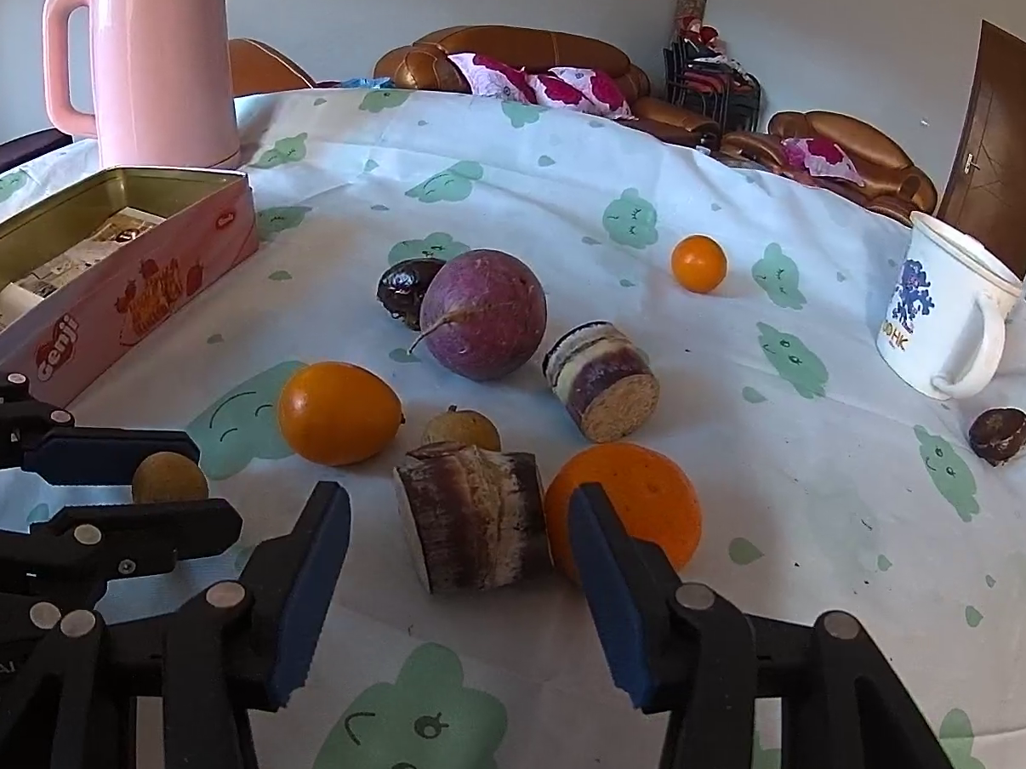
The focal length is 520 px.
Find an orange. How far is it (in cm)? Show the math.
Pixel: (338, 416)
Endpoints: (283, 388), (391, 441)
Apparent size = √((391 - 283)² + (441 - 388)²) = 120 px
Physical size ≈ 4.0 cm
Distance = focal length · physical size / apparent size = 520 · 4.0 / 120 = 17.3 cm
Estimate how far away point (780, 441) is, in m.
0.195
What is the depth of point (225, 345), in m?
0.224
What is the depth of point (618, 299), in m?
0.278
